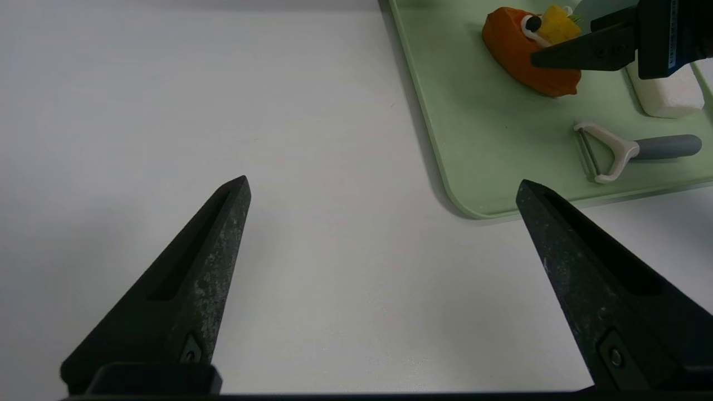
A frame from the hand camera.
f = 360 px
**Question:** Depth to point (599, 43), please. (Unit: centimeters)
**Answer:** Somewhere near 23.9 centimeters.

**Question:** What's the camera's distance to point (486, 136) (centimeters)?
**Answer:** Depth: 33.0 centimeters.

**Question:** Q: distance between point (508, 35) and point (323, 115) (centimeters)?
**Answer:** Somewhere around 19.8 centimeters.

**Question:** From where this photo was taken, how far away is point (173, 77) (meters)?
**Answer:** Depth: 0.280 meters.

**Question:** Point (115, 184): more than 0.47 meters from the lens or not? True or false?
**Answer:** false

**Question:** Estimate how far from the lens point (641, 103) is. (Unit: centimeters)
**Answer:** Maybe 39.3 centimeters.

